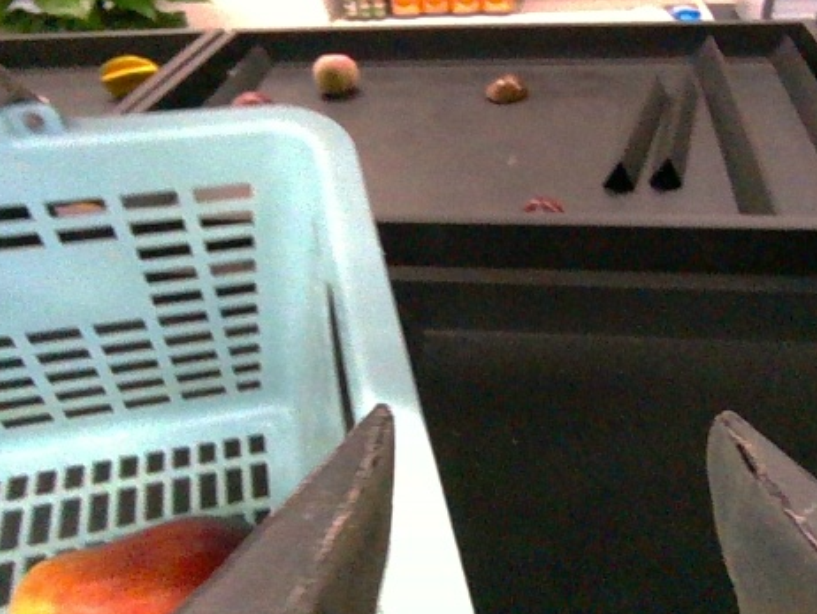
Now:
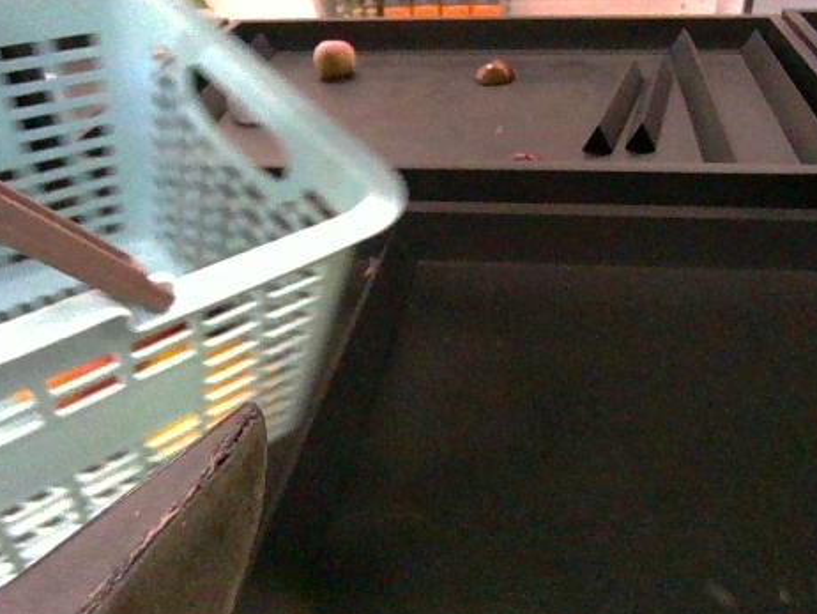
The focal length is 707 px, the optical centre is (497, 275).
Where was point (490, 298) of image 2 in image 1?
[506, 381]
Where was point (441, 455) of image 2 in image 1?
hidden
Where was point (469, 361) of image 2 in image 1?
[483, 467]
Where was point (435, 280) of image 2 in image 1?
[445, 358]
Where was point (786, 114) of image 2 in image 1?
out of view
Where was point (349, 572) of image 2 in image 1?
out of view
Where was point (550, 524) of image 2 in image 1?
out of view
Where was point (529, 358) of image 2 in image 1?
[550, 462]
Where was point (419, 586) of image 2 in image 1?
out of view
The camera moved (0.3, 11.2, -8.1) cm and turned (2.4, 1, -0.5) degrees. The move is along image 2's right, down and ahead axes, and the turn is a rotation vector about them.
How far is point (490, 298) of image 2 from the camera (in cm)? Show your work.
In image 1: (506, 381)
Lens distortion: small
Without the rotation = (506, 381) rotated by (-2.4, -1, 0.5) degrees = (493, 412)
Parallax in y = 412 - 298 = 114 px
Pixels from centre = 412 - 275 = 137 px
Depth = (focal length · move down - pixels from centre · move ahead) / parallax = (707 · 11.2 - 137 · (-8.1)) / 114 = (7918.4 - (-1109.7)) / 114 = 9028.1 / 114 = 79.2 cm
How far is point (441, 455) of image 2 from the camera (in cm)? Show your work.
In image 1: hidden, so can't triangulate
Depth by eye ≈ 60.5 cm
